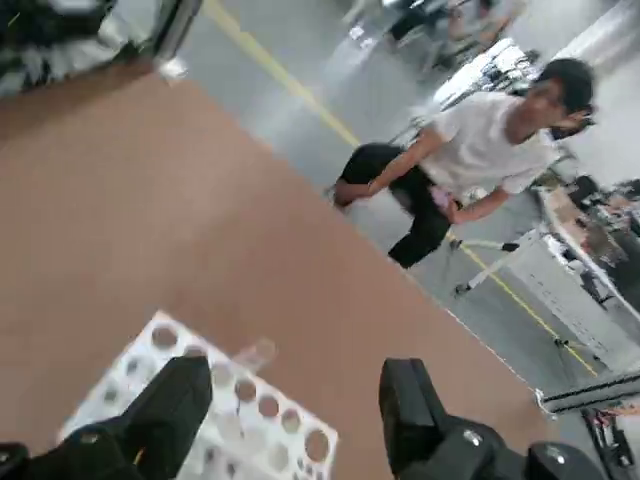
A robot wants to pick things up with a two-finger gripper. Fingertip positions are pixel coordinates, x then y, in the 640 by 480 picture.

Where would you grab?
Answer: [[234, 340], [258, 383]]

